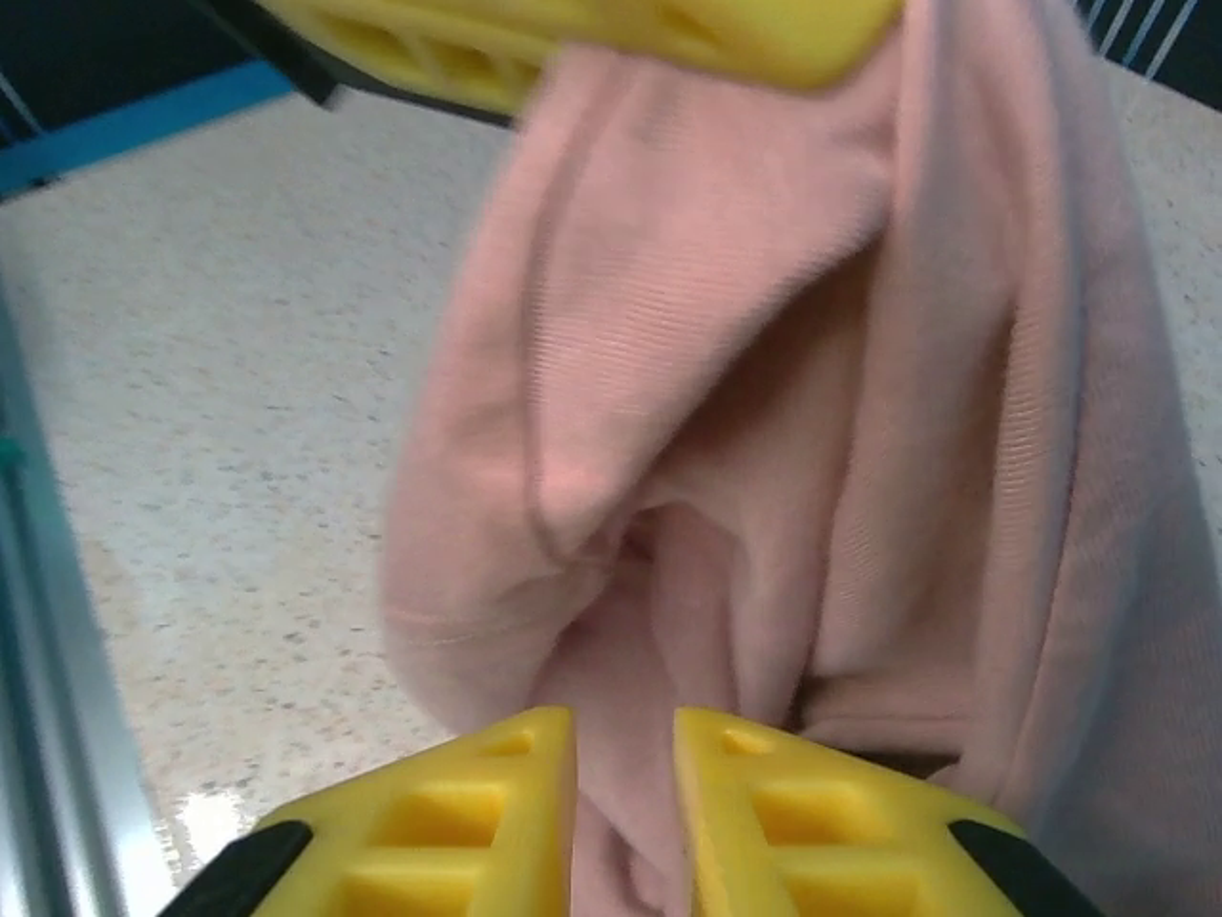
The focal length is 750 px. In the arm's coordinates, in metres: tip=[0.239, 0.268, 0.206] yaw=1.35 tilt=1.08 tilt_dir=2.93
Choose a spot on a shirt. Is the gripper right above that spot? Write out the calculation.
Shirt: pixel (764, 383)
Spot straight below the gripper: (639, 893)
Gap right in the picture ≈ 0.018 m
Gap up in the picture ≈ 0.035 m
Picture right, in the arm's axes = (cos(yaw), sin(yaw)) = (cos(1.35), sin(1.35)) = (0.219, 0.976)
Picture up, in the arm's axes = (-sin(yaw), cos(yaw)) = (-0.976, 0.219)
Move = gap right × picture right + gap up × picture up = 0.018 × (0.219, 0.976) + 0.035 × (-0.976, 0.219) = (-0.030, 0.025) m
Target = tip + move = (0.239, 0.268) + (-0.030, 0.025) = (0.209, 0.293) m
Distance to move = √((-0.030)² + 0.025²) = 0.039 m
Lined up (within 0.02 m)? 0.039 ≥ 0.02, so no
